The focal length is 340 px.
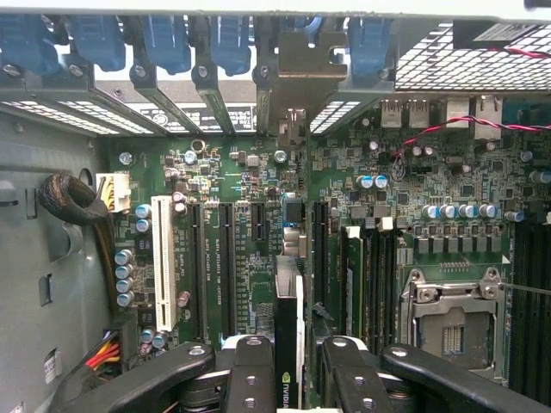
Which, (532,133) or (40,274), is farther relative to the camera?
(532,133)

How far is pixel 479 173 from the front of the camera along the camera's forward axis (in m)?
0.232

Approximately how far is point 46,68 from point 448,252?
9.43 inches

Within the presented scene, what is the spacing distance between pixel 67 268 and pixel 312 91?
0.159 meters

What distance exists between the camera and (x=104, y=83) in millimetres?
115

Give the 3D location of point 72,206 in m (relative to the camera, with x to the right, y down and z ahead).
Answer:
(-0.096, -0.002, 0.159)

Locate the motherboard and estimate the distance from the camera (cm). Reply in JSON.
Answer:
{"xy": [232, 172], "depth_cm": 22.4}

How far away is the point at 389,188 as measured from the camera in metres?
0.229

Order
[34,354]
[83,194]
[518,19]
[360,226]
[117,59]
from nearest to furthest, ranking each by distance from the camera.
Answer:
[518,19]
[117,59]
[34,354]
[83,194]
[360,226]

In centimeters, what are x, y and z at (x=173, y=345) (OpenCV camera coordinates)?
(-6.9, 9.2, 22.9)

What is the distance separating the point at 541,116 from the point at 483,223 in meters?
0.079

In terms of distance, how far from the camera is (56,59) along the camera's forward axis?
0.106 metres

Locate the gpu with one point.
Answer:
(287,314)

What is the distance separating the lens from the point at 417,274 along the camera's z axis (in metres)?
0.234

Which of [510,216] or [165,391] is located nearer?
[165,391]

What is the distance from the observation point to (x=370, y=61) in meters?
0.105

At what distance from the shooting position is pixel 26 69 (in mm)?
108

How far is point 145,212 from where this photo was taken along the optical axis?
21.6cm

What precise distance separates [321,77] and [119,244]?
17.7 cm
